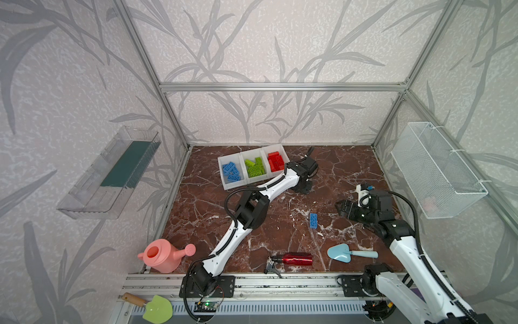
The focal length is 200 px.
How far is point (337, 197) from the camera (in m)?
1.001
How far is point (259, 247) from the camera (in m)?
0.847
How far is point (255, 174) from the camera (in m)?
1.053
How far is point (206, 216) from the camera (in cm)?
94.0
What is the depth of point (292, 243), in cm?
85.8
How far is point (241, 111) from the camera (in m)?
1.097
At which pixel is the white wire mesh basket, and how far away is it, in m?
(435, 184), 0.802 m
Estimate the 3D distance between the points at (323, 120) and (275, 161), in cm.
36.9
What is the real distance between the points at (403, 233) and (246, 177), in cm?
68.8
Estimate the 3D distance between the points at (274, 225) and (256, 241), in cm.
10.8
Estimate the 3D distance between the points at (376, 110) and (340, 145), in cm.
27.1
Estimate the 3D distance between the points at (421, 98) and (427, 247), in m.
0.662
